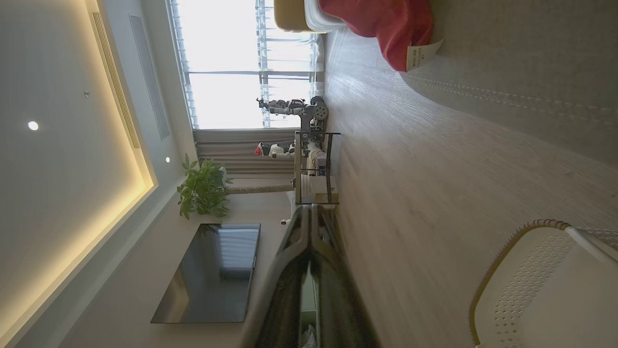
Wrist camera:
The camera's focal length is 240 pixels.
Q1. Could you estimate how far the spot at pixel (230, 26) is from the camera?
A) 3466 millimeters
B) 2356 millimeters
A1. A

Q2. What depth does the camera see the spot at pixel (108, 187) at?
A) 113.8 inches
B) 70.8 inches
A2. A

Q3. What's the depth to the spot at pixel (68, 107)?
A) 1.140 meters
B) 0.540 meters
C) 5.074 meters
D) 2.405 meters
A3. D

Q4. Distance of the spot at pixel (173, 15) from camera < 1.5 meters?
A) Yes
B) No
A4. B

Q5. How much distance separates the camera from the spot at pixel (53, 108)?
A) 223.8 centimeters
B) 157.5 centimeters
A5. A

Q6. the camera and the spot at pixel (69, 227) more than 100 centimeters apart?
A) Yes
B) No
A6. A

